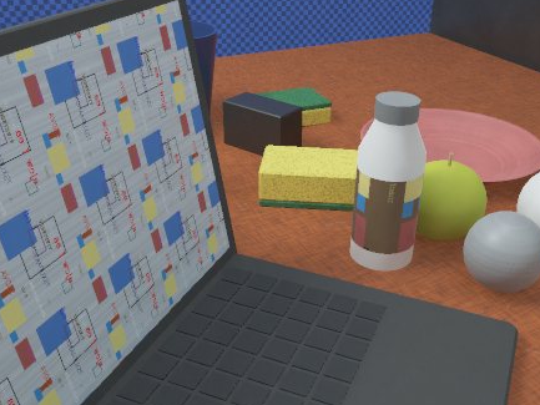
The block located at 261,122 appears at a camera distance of 609 mm.
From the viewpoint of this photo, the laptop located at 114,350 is 336 mm away.
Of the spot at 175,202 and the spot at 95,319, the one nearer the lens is the spot at 95,319.
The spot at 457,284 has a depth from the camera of 436 mm.
